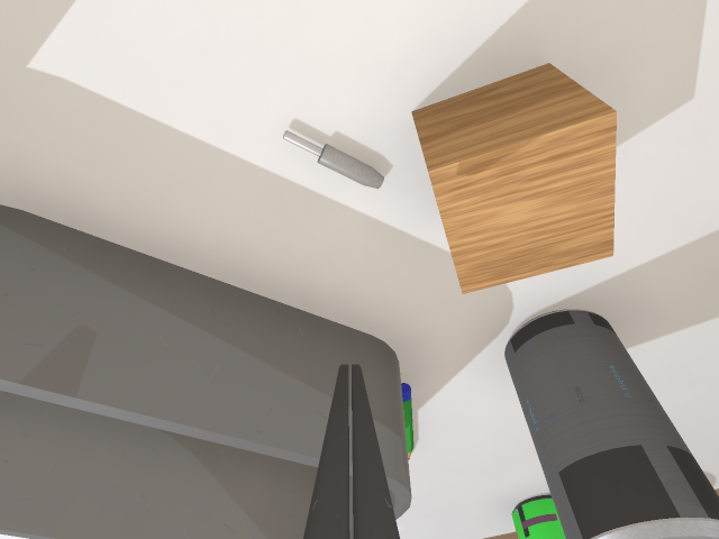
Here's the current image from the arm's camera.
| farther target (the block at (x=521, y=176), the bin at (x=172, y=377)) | bin |
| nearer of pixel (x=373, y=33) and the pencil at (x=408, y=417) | pixel (x=373, y=33) |
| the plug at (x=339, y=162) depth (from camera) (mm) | 186 |
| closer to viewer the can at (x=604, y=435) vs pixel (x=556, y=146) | pixel (x=556, y=146) |
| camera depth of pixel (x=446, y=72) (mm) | 171 |
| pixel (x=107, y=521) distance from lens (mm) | 269 |
